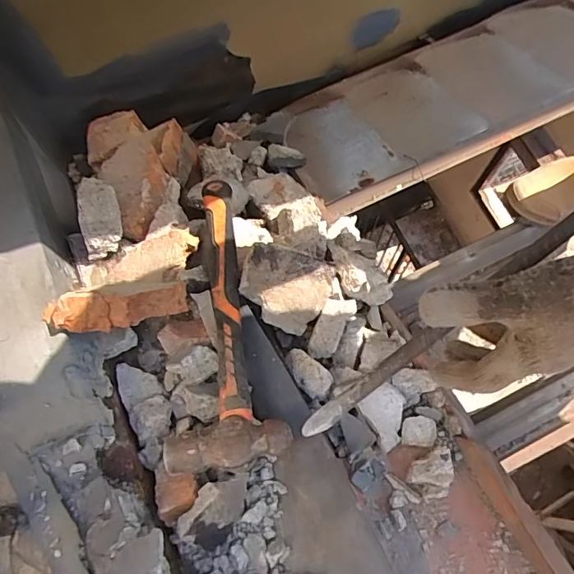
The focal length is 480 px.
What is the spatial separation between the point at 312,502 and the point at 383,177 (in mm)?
571

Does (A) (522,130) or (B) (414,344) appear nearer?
(B) (414,344)

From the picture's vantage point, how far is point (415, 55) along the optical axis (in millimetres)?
1023

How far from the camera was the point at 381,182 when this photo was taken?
0.844 m

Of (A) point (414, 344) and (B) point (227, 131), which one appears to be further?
(B) point (227, 131)

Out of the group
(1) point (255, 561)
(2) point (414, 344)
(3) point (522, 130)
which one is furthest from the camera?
(3) point (522, 130)

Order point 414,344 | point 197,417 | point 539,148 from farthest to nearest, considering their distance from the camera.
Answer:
point 539,148
point 197,417
point 414,344

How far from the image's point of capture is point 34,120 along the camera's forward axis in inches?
30.75

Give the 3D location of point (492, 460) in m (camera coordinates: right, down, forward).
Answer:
(0.217, 0.183, 0.507)

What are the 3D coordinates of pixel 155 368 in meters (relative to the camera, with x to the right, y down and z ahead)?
(-0.161, 0.099, 0.586)

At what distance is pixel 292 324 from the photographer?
0.569m

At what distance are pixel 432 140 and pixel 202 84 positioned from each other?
0.443 metres

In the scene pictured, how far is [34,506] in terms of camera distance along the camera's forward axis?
1.417 ft

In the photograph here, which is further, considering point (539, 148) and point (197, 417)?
point (539, 148)

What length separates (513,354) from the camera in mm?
316

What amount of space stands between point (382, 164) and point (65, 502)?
69.9 cm

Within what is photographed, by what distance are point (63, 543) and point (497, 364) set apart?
391 millimetres

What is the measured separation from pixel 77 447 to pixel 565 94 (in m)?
0.984

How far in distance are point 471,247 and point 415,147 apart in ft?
0.802

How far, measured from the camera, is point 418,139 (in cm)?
87.1

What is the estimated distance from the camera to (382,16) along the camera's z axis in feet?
3.468

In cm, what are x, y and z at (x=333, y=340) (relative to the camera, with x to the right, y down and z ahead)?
(5.5, 6.2, 56.4)

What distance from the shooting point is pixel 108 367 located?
1.816 ft
